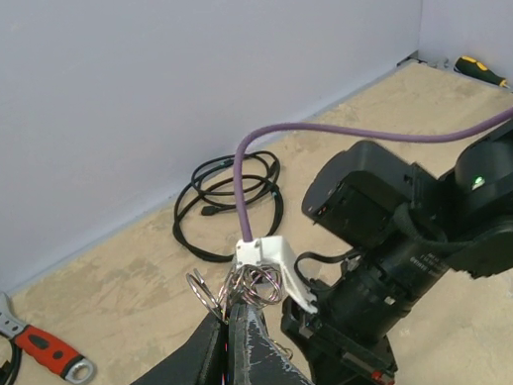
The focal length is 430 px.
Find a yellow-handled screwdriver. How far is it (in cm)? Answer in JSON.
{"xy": [470, 66], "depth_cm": 80.9}
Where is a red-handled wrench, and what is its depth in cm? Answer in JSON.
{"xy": [53, 353], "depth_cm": 52.1}
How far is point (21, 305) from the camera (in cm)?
61.2
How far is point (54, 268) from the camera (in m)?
0.65
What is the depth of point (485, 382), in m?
0.41
